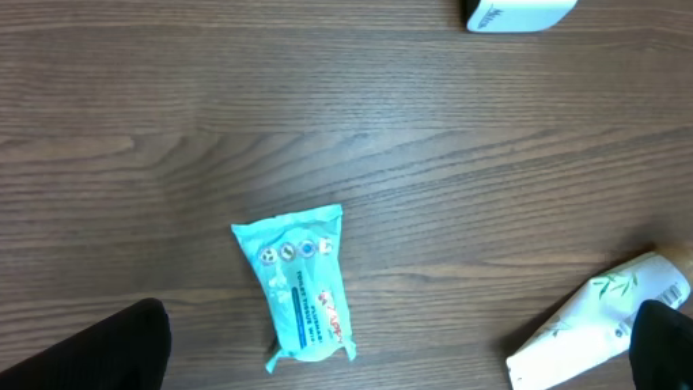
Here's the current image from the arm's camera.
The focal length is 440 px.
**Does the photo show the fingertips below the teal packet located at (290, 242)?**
Yes.

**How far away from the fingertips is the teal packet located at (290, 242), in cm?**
That's about 26.9 centimetres.

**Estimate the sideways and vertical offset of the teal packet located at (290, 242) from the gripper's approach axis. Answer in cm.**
Go 8.2 centimetres to the left and 13.4 centimetres down.

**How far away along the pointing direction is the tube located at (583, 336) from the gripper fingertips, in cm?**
21.5 centimetres.

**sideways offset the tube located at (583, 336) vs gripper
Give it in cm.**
Close to 16.9 centimetres to the right.

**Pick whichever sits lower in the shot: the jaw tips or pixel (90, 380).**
In the shot, pixel (90, 380) appears lower than the jaw tips.

